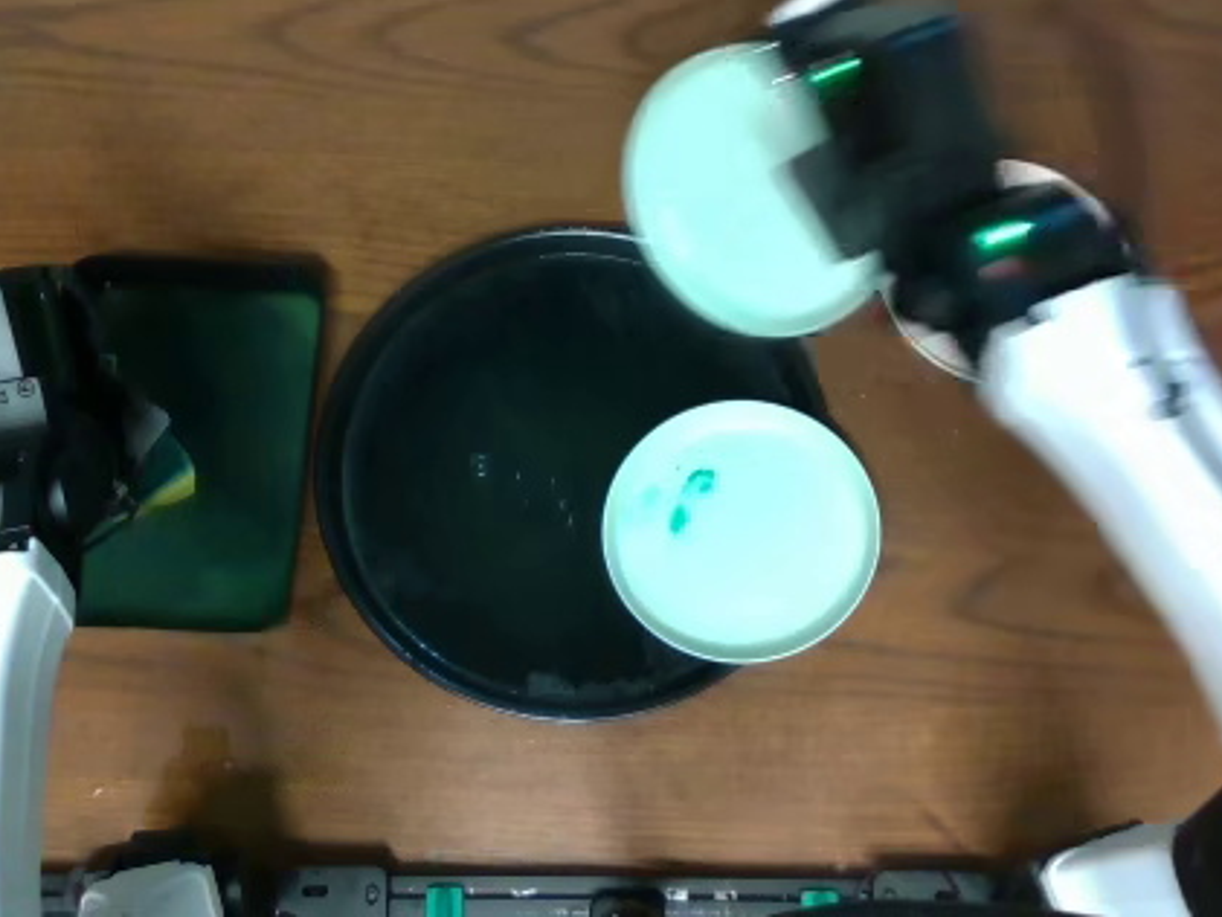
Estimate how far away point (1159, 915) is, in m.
0.570
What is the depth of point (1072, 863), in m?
0.661
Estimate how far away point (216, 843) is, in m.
0.709
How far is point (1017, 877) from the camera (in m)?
0.714
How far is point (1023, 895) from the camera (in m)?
0.715
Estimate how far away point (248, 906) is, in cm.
71.9
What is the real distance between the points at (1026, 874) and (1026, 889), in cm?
1.3
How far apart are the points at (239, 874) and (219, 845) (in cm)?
1.9
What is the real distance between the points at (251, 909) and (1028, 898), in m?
0.419
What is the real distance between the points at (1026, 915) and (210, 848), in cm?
43.1
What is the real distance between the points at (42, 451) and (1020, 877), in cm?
54.4
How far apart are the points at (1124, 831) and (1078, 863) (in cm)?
5.9
